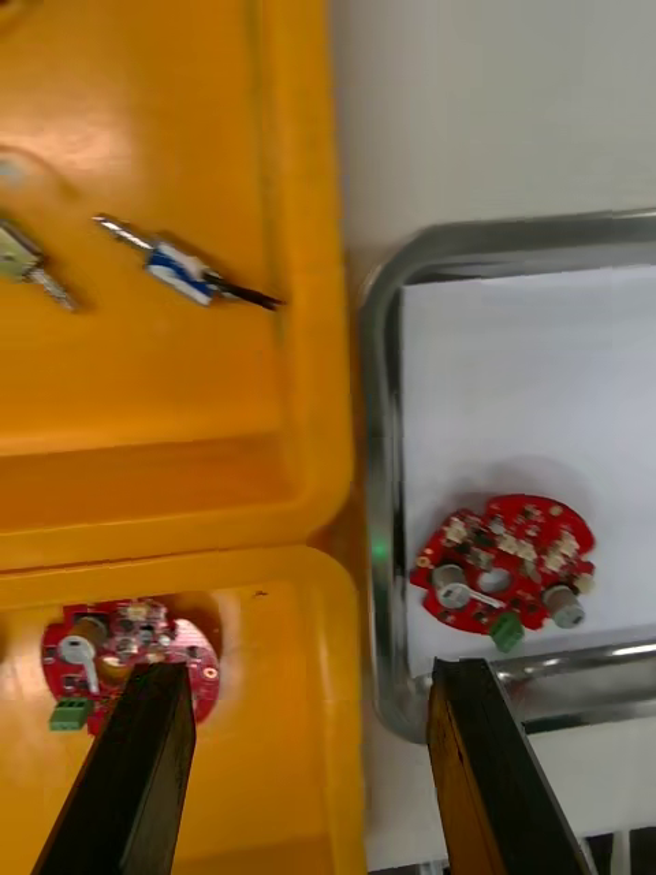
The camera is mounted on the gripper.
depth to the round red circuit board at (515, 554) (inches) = 10
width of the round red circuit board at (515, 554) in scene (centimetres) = 9
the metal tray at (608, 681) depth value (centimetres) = 29
